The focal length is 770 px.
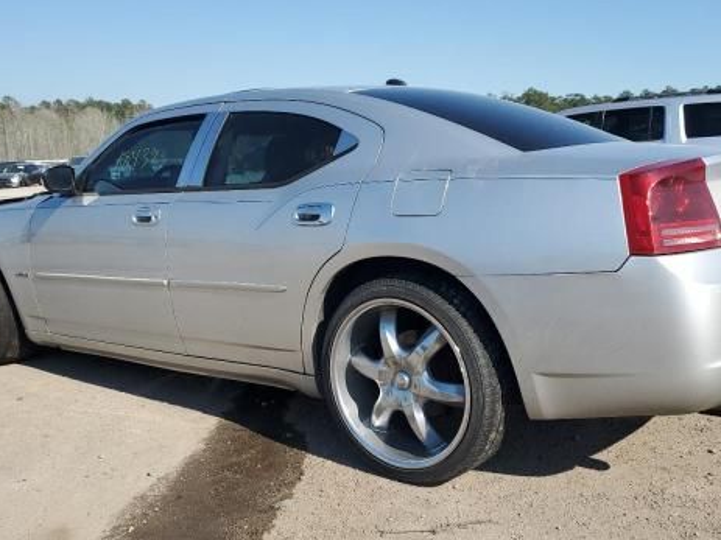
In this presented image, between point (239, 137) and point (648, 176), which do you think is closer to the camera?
point (648, 176)

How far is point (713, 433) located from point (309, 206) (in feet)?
6.59

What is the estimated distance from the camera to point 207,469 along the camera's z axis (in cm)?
325

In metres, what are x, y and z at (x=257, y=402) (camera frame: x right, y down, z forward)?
(-0.55, 0.71, 4.09)

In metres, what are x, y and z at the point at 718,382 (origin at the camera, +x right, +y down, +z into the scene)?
(1.15, 0.36, 2.48)

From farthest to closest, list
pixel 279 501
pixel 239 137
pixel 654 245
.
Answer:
pixel 239 137
pixel 279 501
pixel 654 245

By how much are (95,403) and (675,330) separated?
3.02 metres

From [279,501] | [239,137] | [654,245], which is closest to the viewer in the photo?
[654,245]

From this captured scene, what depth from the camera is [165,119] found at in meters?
4.05

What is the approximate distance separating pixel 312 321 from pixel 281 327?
0.17 metres

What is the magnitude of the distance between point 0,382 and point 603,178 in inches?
148

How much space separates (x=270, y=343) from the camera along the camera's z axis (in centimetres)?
338

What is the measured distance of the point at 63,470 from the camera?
3.27 meters

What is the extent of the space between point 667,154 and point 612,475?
48.5 inches

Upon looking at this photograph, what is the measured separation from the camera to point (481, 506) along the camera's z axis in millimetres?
2782

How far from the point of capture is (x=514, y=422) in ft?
12.0

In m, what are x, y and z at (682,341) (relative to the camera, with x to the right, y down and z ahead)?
(1.01, 0.23, 2.42)

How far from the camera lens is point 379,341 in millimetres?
3246

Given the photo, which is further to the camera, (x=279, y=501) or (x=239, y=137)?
(x=239, y=137)

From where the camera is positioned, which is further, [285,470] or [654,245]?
[285,470]

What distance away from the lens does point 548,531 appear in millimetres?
2575

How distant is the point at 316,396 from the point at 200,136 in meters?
1.43

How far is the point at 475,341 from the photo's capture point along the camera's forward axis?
2772 mm
